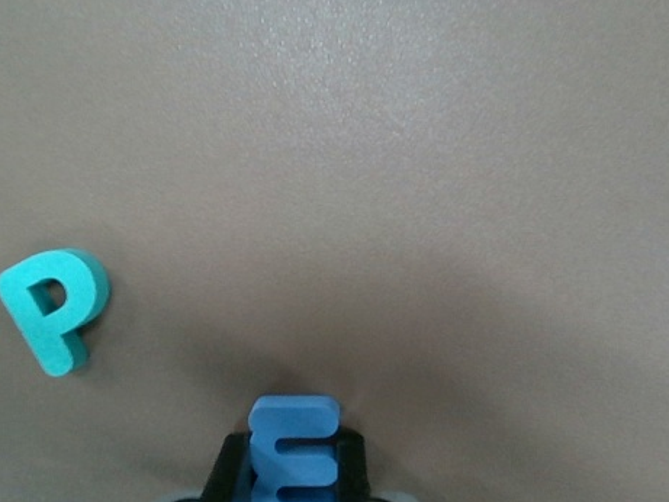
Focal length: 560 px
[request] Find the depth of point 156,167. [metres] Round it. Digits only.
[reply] 0.15
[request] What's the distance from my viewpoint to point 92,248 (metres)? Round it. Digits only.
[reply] 0.15
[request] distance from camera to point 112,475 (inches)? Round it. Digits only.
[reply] 6
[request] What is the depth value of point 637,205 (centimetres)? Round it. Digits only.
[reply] 15
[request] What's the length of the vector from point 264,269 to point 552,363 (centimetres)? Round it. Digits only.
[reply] 8
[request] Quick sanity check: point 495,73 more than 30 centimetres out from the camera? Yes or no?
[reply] No.
